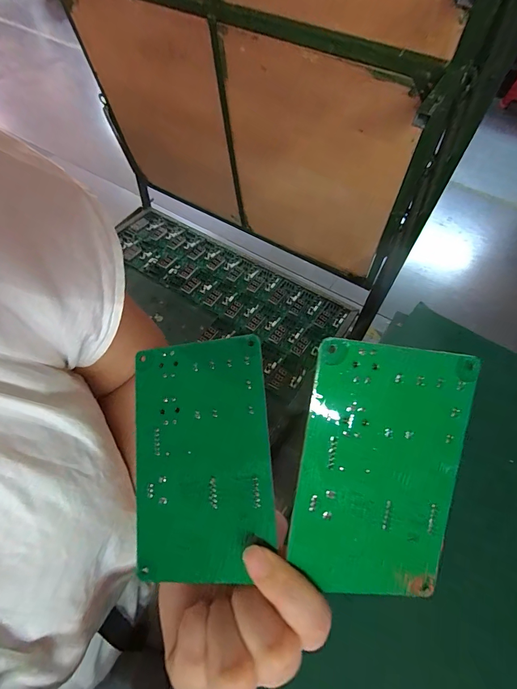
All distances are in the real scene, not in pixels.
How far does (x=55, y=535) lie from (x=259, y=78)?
0.750 metres

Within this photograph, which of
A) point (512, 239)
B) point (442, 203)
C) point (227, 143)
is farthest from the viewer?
point (442, 203)

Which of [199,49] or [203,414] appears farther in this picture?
[199,49]

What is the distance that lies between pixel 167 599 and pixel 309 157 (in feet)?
2.521

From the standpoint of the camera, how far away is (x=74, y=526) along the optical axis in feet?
0.673

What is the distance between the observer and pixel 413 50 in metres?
0.501

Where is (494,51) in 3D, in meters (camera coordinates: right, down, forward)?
(0.342, -0.425, 0.503)

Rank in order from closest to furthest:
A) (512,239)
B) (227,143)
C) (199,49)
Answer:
(199,49), (227,143), (512,239)

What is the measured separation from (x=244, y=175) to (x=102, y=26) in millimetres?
418

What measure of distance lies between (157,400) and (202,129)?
0.856m

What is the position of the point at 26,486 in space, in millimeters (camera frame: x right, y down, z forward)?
(-124, 76, 185)

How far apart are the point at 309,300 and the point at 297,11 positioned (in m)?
0.653

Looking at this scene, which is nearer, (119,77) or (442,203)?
(119,77)

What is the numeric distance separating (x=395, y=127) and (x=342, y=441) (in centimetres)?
60.0

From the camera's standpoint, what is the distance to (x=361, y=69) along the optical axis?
532mm

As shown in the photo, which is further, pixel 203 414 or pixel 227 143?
pixel 227 143

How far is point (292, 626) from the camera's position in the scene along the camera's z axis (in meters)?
0.153

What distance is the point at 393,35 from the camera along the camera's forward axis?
508 mm

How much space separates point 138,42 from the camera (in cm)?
73.6

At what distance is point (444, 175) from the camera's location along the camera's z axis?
70.3cm

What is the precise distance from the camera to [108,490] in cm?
23.2

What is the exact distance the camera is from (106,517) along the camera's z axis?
22.8 cm

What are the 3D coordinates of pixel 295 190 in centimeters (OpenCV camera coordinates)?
(8.8, -36.6, 82.1)
